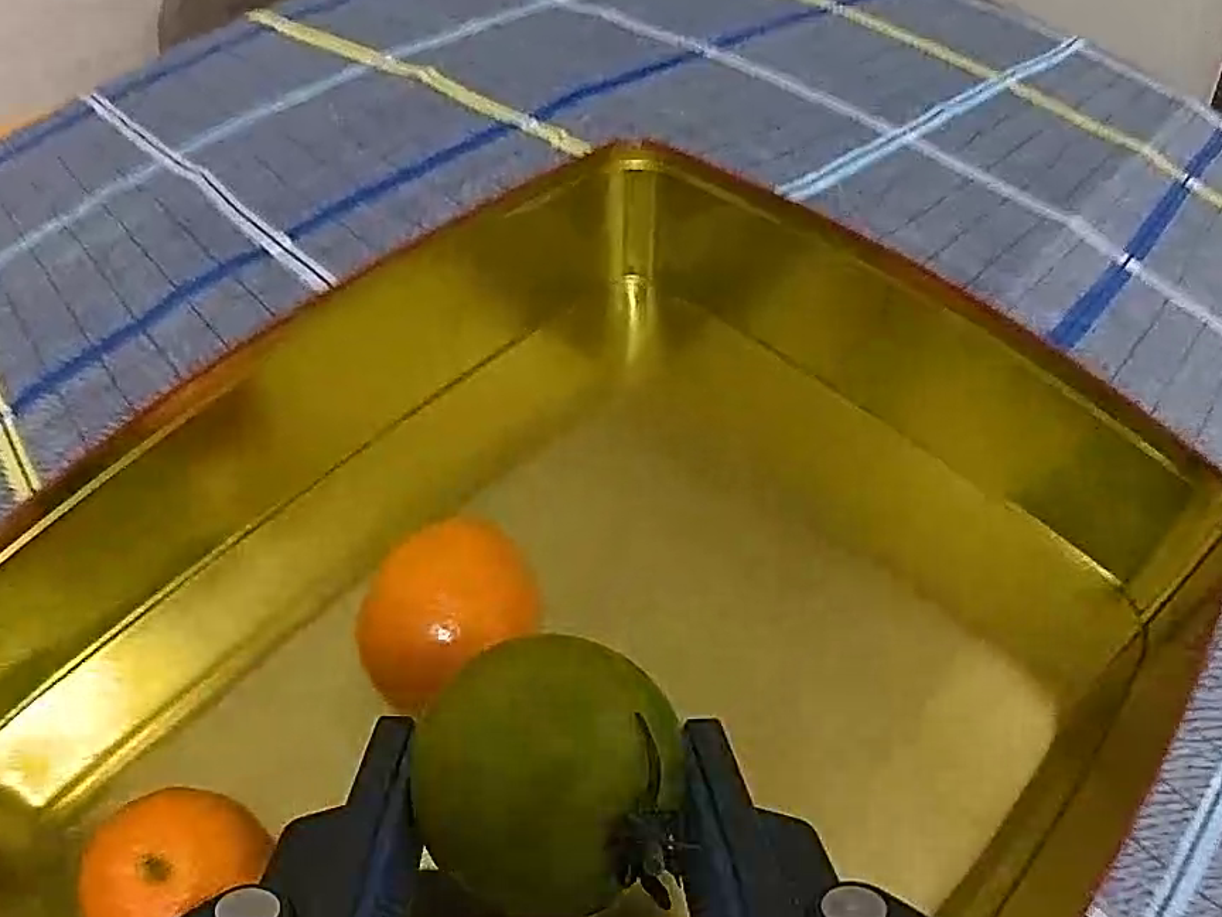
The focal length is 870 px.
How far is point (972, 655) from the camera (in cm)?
16.9
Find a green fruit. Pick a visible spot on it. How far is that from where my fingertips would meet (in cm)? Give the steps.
Where the fingertips would meet: at (550, 759), depth ~ 12.9 cm
Green fruit: at (548, 763), depth ~ 9.3 cm
Ahead = object depth - fingertip depth = 9.3 - 12.9 = -3.6 cm
Right of the fingertips ~ -0.1 cm
Down from the fingertips ~ -1.0 cm
Straight-line distance = sqrt(ahead**2 + right**2 + down**2) = sqrt((-3.6)**2 + (-0.1)**2 + (-1.0)**2) = 3.7 cm
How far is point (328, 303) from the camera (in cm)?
17.4
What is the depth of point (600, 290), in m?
0.235
